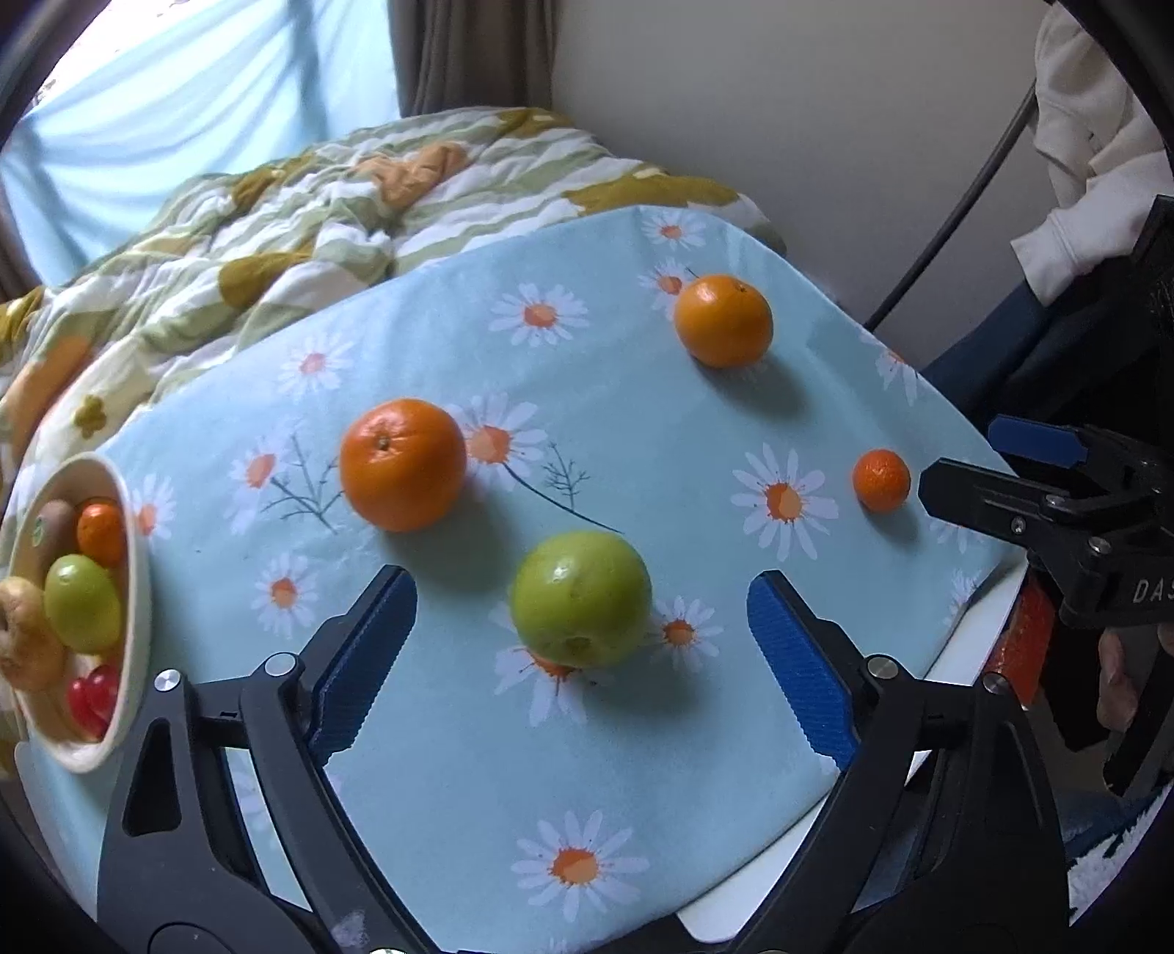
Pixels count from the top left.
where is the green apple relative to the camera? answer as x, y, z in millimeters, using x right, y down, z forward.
(-1, 49, 142)
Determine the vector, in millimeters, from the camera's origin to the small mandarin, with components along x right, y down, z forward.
(158, 16, 203)
